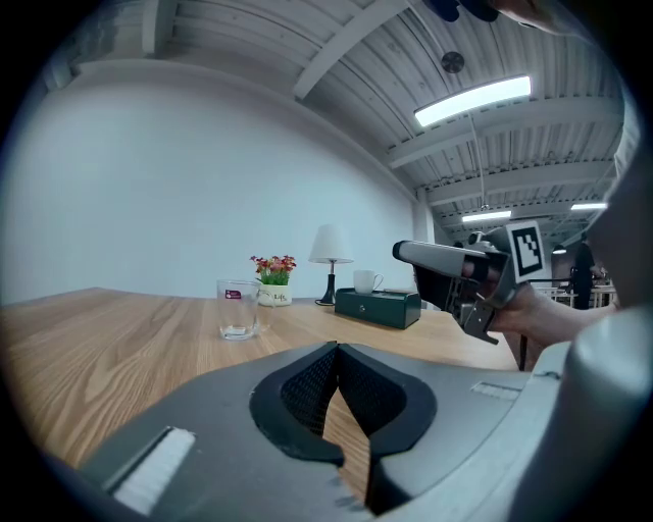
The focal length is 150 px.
<question>Please determine whether the point at <322, 231> is closer to the camera than the point at <316, 128>. Write 1 for yes and 0 for no.</question>
<answer>1</answer>
<question>What distance is the point at <419, 204> from the camera at?</question>
<answer>304 cm</answer>
<question>Given 100 cm, is the table lamp near <331, 248> nearer the camera than that? Write 1 for yes and 0 for no.</question>
<answer>1</answer>
<question>From the camera, how far is the point at <380, 160>?</question>
<answer>210 cm</answer>
<question>Who is nearer to the camera, the point at <428, 184> or the point at <265, 302>?</question>
<answer>The point at <265, 302></answer>
<question>Range to the point at <232, 274>?</question>
<answer>99 cm</answer>
<question>How far is the point at <232, 274> located from the table lamp near <331, 248>?</question>
<answer>78 cm</answer>
